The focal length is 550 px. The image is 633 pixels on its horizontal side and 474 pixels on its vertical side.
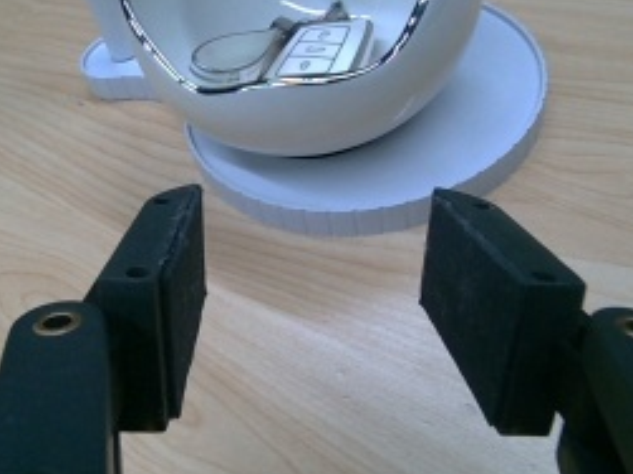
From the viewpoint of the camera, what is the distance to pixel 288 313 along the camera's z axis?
8.03 inches

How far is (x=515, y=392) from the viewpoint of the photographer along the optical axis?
0.083 meters

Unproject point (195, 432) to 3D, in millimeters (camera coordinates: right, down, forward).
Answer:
(-40, 65, 182)

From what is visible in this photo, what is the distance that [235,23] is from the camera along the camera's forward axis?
0.805 feet

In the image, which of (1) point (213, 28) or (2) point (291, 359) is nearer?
(2) point (291, 359)

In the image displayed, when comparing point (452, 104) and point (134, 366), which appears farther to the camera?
point (452, 104)

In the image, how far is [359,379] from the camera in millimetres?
186

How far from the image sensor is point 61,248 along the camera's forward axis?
24.2cm

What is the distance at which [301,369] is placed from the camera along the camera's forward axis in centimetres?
19.0

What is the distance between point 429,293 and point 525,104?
153mm

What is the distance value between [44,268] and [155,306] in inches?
7.48

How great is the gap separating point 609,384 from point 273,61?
7.87 inches

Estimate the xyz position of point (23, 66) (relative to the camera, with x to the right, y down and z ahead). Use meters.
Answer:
(-0.198, -0.115, 0.350)

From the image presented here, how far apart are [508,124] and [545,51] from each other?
2.89 inches

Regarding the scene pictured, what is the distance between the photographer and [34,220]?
0.840 feet

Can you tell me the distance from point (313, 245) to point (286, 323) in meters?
0.036

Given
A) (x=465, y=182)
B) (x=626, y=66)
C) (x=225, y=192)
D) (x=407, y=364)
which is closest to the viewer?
(x=407, y=364)

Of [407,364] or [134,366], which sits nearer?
[134,366]

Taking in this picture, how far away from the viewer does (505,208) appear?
220 mm

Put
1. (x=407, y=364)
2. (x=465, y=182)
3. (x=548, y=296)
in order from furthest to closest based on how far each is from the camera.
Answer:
(x=465, y=182) > (x=407, y=364) > (x=548, y=296)

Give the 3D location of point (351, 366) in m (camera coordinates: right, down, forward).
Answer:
(0.011, 0.044, 0.188)

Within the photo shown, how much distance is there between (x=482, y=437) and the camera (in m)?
0.170

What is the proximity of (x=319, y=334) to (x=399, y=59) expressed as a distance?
0.097 meters
